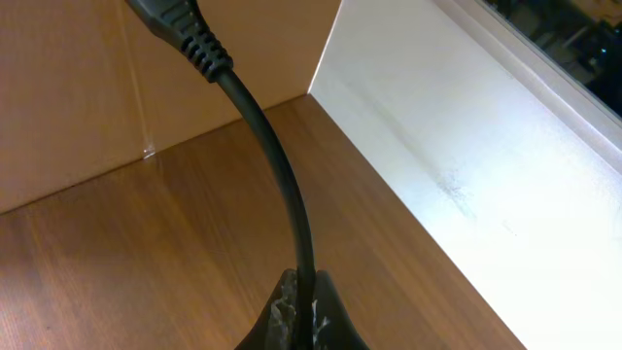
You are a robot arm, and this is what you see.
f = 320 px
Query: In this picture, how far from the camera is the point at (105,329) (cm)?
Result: 45.9
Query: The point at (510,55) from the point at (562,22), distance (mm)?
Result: 2224
